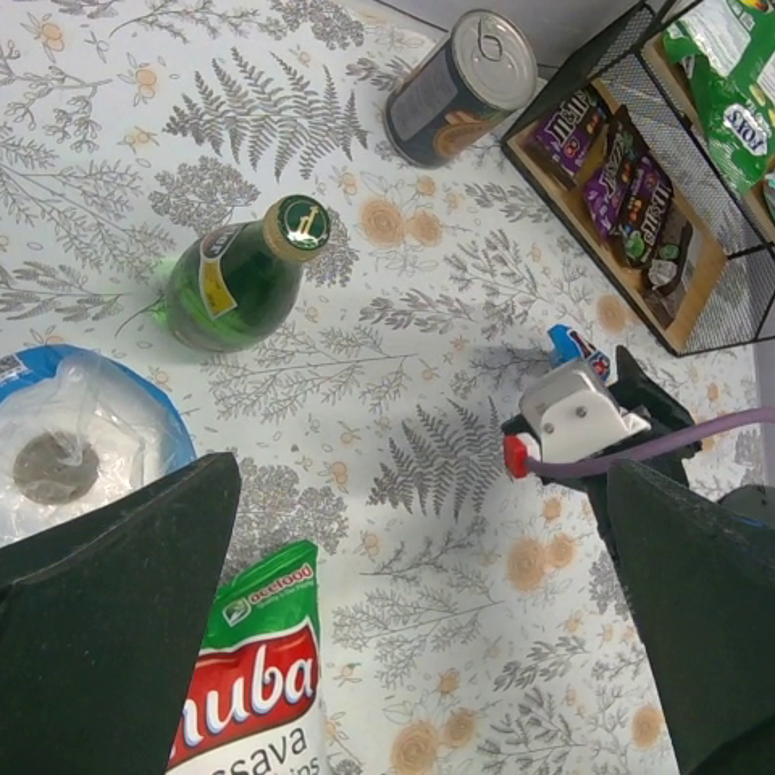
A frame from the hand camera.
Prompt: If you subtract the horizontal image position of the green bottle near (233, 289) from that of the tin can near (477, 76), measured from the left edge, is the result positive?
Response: yes

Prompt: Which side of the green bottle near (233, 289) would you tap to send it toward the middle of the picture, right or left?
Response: left

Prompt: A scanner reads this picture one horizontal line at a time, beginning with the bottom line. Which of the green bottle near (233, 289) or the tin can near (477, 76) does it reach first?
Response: the green bottle

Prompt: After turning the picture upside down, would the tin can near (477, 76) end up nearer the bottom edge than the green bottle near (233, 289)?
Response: yes

